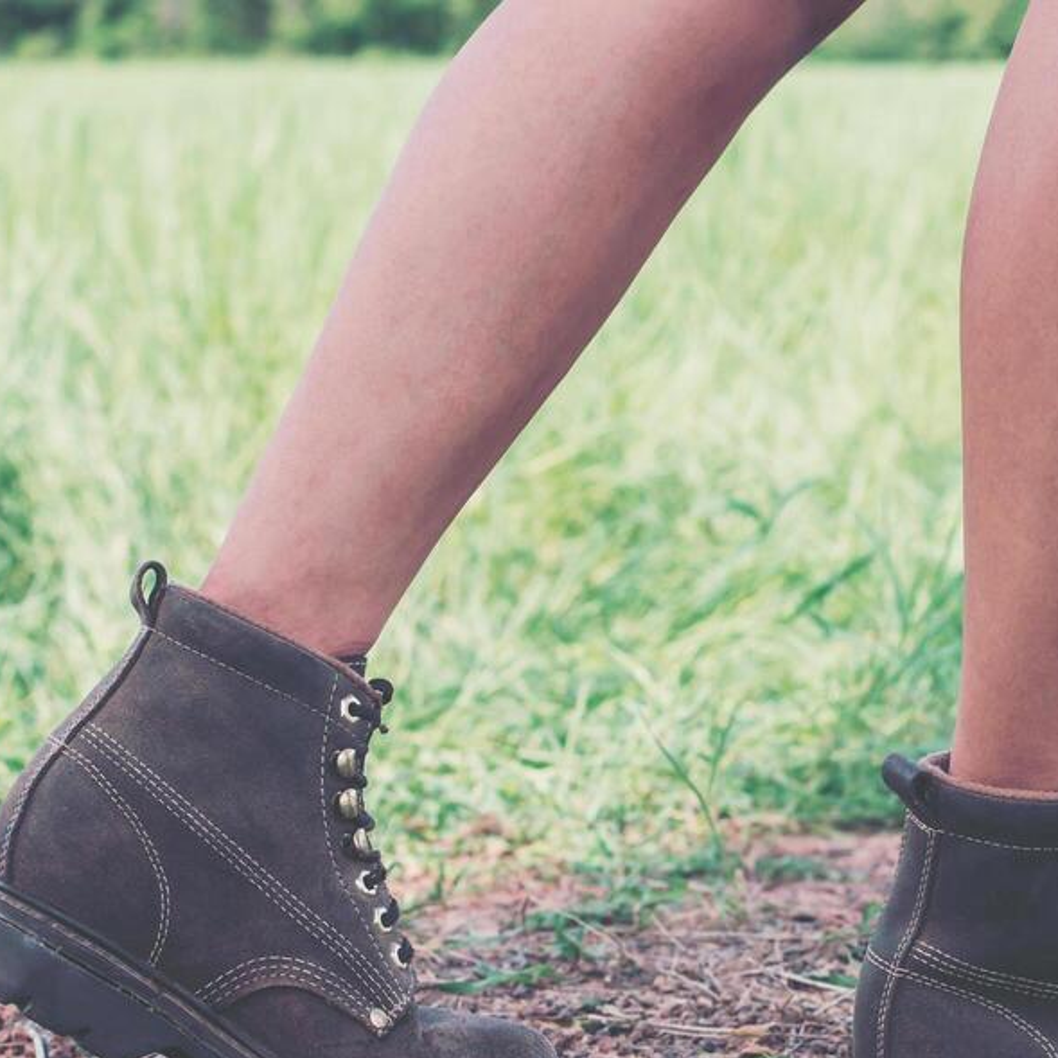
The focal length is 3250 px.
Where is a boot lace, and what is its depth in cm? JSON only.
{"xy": [354, 805], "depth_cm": 140.6}
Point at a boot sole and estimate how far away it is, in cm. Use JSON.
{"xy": [209, 1049], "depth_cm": 139.7}
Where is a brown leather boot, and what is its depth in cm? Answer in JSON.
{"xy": [243, 911], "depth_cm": 139.0}
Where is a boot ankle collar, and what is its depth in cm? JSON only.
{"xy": [1013, 805], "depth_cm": 139.9}
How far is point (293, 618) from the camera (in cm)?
137.1
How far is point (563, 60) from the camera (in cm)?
134.1
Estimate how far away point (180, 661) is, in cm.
136.8
